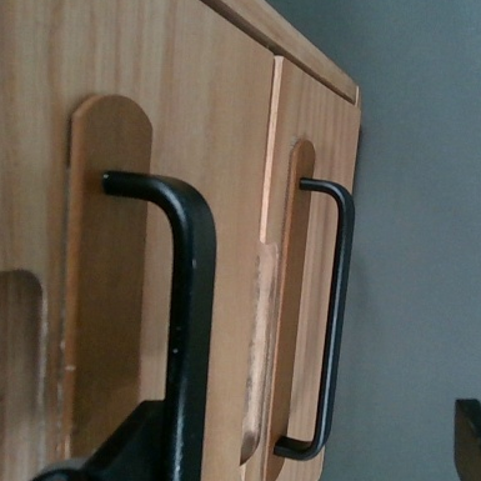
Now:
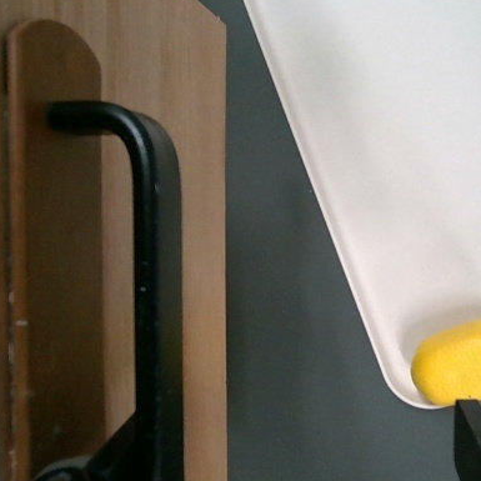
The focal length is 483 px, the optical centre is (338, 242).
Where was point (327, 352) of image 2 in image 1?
out of view
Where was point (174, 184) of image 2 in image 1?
moved
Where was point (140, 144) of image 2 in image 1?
moved
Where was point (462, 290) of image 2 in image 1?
out of view
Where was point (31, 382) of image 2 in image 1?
moved
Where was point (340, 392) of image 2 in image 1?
out of view
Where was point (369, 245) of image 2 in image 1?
out of view
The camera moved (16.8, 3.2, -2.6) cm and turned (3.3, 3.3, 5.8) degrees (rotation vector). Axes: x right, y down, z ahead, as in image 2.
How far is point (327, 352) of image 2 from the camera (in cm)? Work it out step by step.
Match in image 1: out of view, so can't triangulate
Depth by eye ≈ 39.4 cm
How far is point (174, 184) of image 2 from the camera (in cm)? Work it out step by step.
Match in image 1: it moved, so can't triangulate
Depth by eye ≈ 12.5 cm
